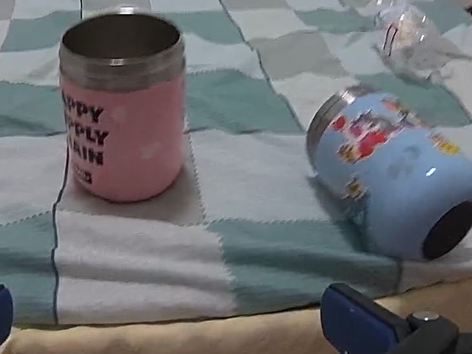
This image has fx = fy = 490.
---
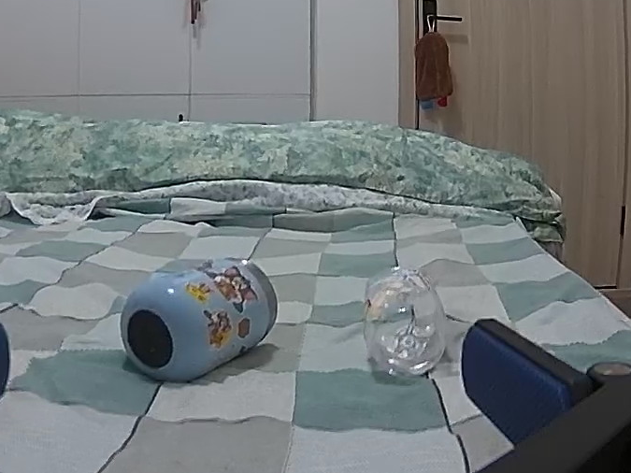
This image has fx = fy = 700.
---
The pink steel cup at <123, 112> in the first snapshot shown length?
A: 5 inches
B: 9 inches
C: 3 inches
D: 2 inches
A
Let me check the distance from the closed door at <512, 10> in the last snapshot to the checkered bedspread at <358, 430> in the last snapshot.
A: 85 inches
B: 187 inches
A
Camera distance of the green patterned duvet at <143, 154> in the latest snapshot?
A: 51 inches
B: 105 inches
A
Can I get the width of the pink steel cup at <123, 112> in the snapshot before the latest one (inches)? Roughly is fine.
3 inches.
